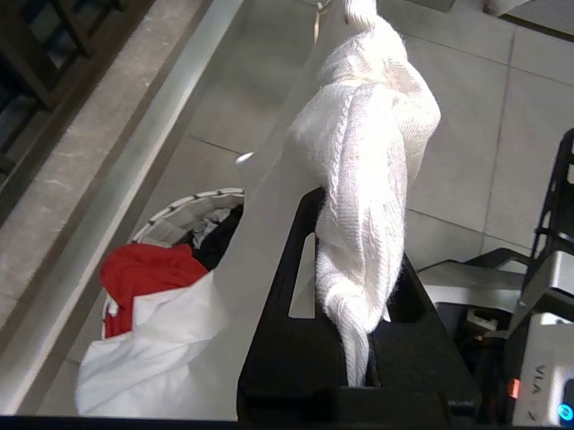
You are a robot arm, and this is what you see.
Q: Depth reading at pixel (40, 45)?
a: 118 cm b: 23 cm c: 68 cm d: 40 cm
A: c
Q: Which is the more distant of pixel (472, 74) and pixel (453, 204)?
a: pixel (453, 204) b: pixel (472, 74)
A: b
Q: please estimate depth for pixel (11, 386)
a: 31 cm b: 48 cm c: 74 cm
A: c
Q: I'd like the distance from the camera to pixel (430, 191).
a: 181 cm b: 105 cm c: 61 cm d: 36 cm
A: b
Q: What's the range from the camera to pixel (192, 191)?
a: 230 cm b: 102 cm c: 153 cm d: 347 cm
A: b
